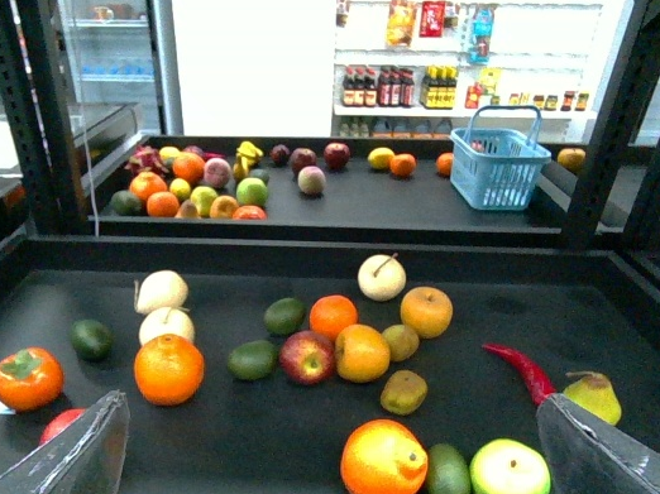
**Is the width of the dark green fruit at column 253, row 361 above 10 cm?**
nope

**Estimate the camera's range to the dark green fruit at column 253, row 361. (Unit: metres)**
The camera is 0.734 m from the dark green fruit at column 253, row 361.

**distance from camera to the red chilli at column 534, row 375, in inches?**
The camera is 28.4 in from the red chilli at column 534, row 375.

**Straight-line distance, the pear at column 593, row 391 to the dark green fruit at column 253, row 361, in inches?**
It comes to 17.7 in.

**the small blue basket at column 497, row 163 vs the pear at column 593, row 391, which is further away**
Probably the small blue basket.

